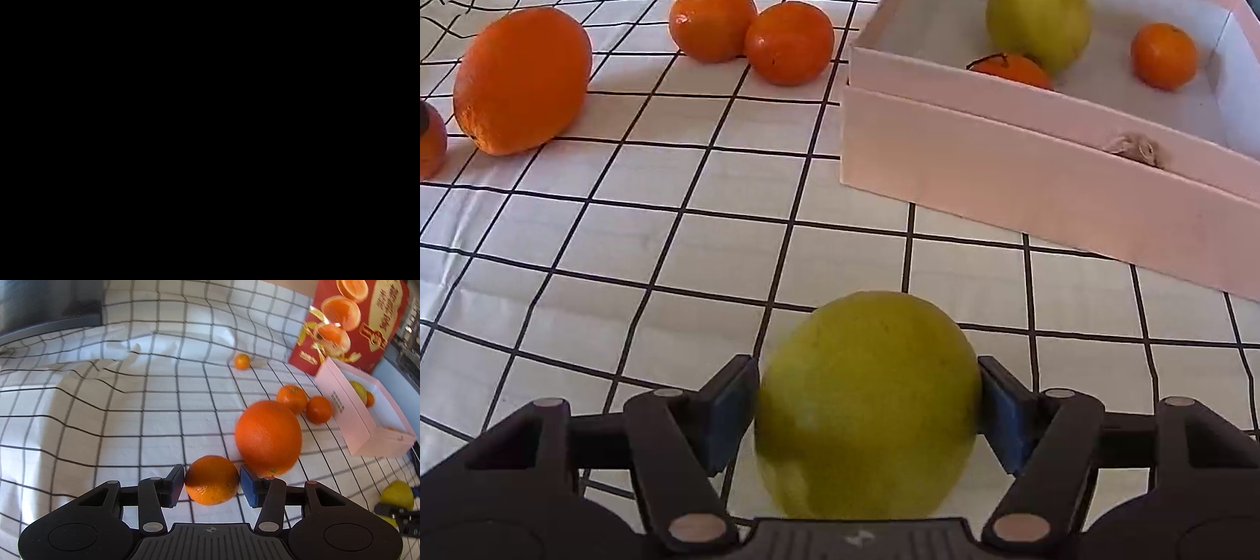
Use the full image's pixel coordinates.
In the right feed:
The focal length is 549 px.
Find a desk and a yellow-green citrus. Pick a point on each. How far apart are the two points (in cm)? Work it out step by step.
Desk: at (597, 256), depth: about 20.6 cm
Yellow-green citrus: at (869, 404), depth: about 10.4 cm
Gap across the image: about 11.2 cm
Depth gap = 20.6 - 10.4 = 10.2 cm
Distance = sqrt(gap across the image^2 + depth gap^2) = sqrt(11.2^2 + 10.2^2) = 15.1 cm
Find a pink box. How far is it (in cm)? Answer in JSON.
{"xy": [1075, 190], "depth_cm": 19.1}
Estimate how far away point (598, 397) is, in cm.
16.8
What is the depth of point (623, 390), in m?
0.170
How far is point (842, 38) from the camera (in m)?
0.310
